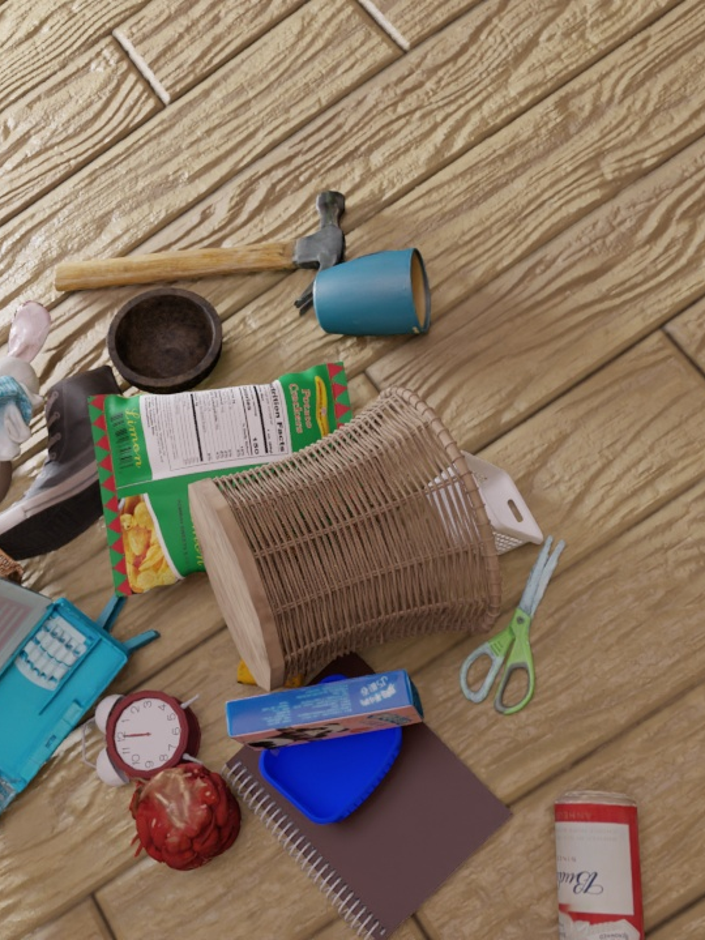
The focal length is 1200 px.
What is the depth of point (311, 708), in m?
0.99
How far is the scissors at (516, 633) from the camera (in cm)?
109.5
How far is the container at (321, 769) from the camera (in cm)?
106.4
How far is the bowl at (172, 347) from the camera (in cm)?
126.3
